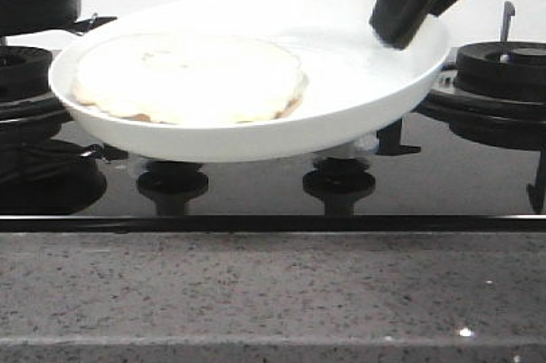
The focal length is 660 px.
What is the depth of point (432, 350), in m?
0.233
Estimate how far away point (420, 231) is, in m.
0.307
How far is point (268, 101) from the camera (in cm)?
27.2
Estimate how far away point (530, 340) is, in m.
0.231
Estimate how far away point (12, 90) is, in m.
0.488
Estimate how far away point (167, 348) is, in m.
0.234
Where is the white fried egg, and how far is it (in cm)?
(170, 78), 53.5 cm
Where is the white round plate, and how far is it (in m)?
(234, 74), 0.561 m
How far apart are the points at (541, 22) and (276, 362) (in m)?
0.692
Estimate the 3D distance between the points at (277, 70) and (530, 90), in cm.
19.3
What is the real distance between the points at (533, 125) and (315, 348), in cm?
29.5
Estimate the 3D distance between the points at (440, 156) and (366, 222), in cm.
55.8
